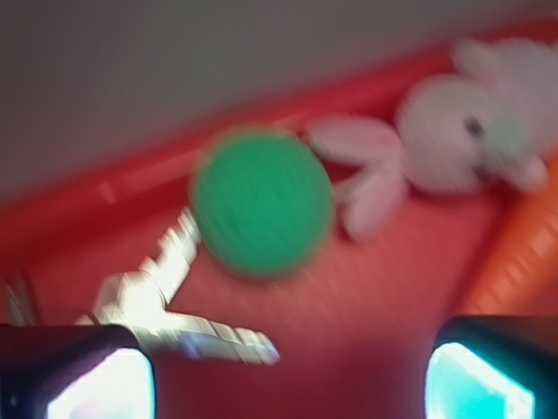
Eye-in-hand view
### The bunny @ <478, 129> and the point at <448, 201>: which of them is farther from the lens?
the point at <448, 201>

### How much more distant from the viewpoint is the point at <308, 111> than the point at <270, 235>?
0.9 inches

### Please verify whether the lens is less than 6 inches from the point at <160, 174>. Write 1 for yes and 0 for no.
1

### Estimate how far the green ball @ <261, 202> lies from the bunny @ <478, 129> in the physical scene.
2.8 inches

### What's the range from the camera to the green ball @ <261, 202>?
4.3 inches

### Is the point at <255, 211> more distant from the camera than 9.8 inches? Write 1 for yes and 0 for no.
0

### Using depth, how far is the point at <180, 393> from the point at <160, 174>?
2.8 inches

